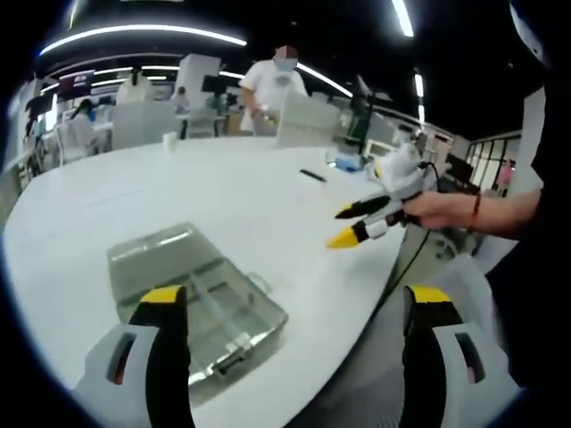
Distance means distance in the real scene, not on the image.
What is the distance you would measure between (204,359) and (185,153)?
79.5 centimetres

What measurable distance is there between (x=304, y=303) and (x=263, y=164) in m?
0.61

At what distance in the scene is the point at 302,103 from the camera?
110.3 centimetres

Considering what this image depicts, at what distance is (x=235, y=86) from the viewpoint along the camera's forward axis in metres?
3.85

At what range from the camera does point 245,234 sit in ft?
1.15

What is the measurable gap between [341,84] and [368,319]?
214.43 inches

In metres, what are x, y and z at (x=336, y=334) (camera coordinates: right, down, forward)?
(0.057, 0.166, 0.203)

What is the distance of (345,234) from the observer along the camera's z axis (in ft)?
0.93

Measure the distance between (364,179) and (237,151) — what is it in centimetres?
63.8

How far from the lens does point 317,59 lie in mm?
3620

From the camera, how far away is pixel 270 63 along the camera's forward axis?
1291mm

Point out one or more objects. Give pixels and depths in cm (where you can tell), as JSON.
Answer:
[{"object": "clear fixture", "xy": [198, 299]}, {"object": "desk", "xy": [223, 192], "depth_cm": 47.9}]

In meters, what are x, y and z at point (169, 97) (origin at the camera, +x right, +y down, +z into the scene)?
(-3.193, -2.829, 3.482)

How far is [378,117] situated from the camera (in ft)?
14.73

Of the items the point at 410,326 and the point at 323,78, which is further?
the point at 323,78

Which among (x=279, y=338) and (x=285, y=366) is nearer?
(x=285, y=366)

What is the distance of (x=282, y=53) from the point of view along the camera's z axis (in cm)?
123.5

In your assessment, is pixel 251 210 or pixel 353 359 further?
pixel 251 210
